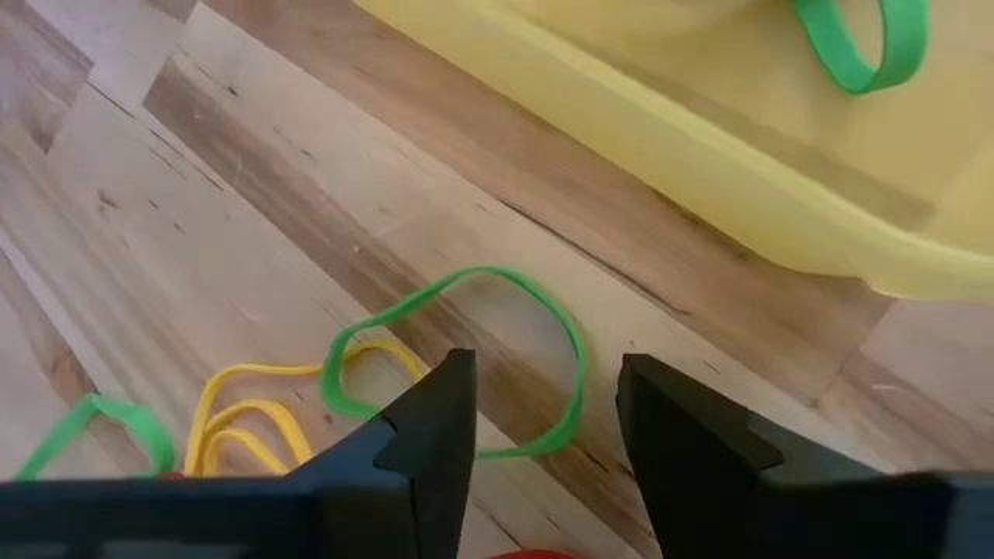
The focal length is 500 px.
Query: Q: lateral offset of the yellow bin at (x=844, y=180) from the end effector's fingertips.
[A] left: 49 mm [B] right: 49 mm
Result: B
